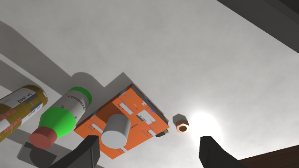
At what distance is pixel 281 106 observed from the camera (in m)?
0.283

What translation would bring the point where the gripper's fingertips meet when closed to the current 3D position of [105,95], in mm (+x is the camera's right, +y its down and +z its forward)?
(-89, -39, 148)

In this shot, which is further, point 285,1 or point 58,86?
point 58,86

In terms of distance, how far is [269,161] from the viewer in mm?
1696

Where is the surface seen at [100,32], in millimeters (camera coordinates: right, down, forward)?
(-81, -84, 237)

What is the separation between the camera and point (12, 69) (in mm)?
276

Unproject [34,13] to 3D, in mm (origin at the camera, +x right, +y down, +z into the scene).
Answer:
(-182, -112, 228)

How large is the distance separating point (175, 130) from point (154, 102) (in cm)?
8.8

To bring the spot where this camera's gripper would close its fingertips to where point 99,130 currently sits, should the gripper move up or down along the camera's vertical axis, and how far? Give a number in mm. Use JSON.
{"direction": "down", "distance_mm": 39}

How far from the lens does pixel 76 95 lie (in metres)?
0.262

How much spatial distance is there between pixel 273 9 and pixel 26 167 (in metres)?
0.634

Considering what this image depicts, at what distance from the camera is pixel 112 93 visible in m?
0.288

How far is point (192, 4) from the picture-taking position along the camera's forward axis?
0.696 feet

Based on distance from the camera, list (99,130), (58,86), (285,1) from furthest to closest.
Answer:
1. (99,130)
2. (58,86)
3. (285,1)

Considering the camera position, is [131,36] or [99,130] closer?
[131,36]

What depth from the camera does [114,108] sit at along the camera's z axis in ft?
0.924

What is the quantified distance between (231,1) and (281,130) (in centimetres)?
30.3

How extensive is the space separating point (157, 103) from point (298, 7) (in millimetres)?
261

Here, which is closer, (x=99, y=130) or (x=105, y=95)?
(x=105, y=95)

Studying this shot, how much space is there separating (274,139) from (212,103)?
0.588 feet

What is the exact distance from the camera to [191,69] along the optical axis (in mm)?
258

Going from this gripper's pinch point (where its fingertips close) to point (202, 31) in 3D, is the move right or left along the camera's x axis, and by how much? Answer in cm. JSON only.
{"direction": "right", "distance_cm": 8.3}

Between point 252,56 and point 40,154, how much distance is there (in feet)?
1.757

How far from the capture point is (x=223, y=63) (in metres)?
0.250

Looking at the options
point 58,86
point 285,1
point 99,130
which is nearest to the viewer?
point 285,1

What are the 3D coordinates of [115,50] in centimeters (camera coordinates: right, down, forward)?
(-5.9, -5.7, 24.9)

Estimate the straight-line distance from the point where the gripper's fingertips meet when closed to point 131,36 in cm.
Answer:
17.2
